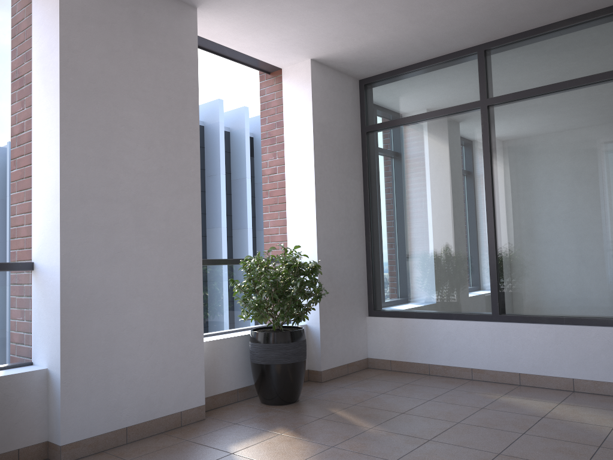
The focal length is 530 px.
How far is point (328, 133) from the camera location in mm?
4973

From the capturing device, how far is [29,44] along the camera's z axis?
10.7ft

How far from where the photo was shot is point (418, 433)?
3.19m

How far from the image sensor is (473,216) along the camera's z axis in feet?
15.3

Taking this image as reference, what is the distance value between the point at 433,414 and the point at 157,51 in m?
3.05

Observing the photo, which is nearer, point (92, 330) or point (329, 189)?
point (92, 330)

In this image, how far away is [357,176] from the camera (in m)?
5.29

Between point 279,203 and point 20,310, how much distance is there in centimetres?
250

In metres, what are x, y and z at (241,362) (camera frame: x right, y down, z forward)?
(-0.51, 1.03, 4.13)

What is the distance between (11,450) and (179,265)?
54.6 inches

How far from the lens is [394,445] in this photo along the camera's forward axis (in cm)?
299

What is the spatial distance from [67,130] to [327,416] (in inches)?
95.9

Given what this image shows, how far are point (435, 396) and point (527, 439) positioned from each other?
3.46 feet

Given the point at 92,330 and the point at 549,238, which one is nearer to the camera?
the point at 92,330

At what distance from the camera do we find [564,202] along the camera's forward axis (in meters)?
4.19

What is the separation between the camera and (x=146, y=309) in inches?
131

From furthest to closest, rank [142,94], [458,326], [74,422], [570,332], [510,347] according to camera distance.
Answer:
[458,326] > [510,347] > [570,332] > [142,94] > [74,422]

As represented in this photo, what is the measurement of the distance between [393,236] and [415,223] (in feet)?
0.89

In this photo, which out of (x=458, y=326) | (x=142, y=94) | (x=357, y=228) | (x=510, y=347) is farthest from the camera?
(x=357, y=228)

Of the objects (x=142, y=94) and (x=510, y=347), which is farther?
(x=510, y=347)

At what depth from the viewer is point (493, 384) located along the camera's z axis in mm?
4377

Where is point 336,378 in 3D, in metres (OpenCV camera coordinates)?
(0.27, 1.34, 4.81)

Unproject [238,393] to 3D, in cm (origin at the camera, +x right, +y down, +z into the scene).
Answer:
(-52, 126, 408)
